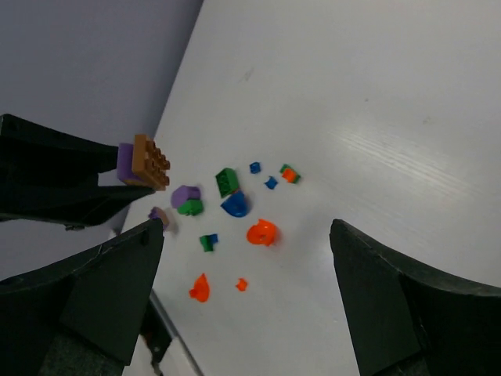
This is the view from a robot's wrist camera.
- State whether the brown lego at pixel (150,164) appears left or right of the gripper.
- I'm going with left.
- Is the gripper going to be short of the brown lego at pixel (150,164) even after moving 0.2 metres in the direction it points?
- No
